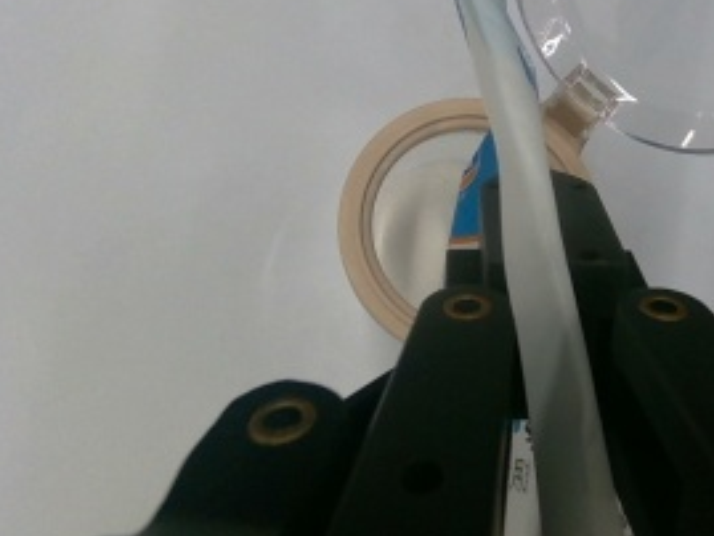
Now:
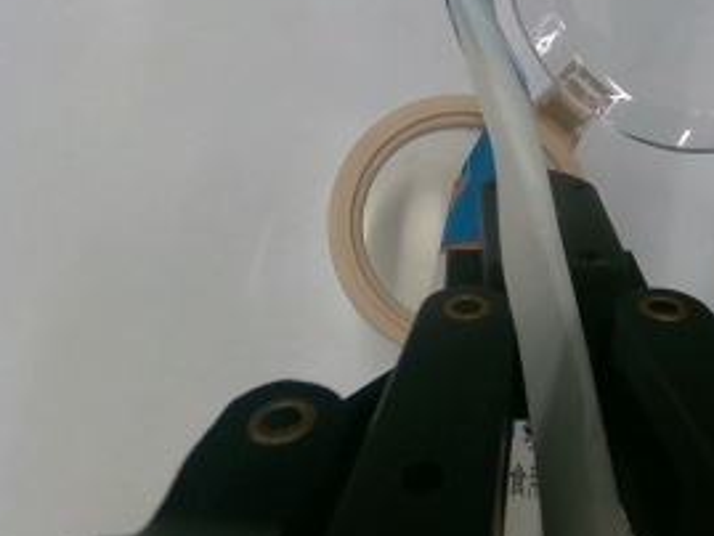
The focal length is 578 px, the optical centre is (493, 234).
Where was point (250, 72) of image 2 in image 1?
[263, 79]
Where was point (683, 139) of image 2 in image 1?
[687, 139]
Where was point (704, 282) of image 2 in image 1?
[711, 290]
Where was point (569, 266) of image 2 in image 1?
on the gripper
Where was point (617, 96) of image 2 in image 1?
[622, 99]
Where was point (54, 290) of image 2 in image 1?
[70, 291]
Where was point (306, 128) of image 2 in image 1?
[317, 133]
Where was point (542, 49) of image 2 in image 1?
[548, 51]
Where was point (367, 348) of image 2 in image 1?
[377, 350]
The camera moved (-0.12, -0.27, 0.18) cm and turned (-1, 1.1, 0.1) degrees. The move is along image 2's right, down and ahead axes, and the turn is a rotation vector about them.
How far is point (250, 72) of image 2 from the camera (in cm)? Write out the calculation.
Match in image 1: (263, 79)
Lens distortion: small
Corrected for the turn = (263, 79) rotated by (1, -1.1, -0.1) degrees = (249, 67)
Disparity in y = 67 − 72 = -5 px, too small to triangulate
Depth by eye ≈ 25.5 cm
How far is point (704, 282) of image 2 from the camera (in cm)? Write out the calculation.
Match in image 1: (711, 290)
Lens distortion: small
Corrected for the turn = (711, 290) rotated by (1, -1.1, -0.1) degrees = (698, 279)
Disparity in x = 698 − 704 = -6 px, too small to triangulate
Depth by eye ≈ 28.5 cm
